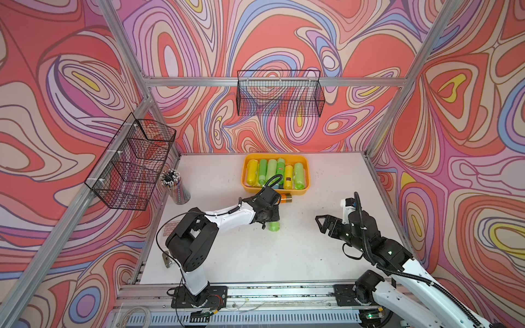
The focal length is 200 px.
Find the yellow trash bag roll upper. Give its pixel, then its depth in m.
(252, 169), 1.042 m
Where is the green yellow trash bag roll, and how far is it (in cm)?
(288, 182), 99.0 cm
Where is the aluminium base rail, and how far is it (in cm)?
(283, 298), 75.8 cm
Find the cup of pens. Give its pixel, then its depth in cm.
(171, 180), 87.1 cm
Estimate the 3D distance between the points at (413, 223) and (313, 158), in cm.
56.5
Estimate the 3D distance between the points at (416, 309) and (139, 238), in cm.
103.6
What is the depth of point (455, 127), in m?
0.69
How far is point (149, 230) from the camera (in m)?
0.96
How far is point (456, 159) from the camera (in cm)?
69.4
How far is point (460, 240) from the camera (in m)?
0.68
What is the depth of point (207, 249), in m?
0.48
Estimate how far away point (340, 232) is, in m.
0.66
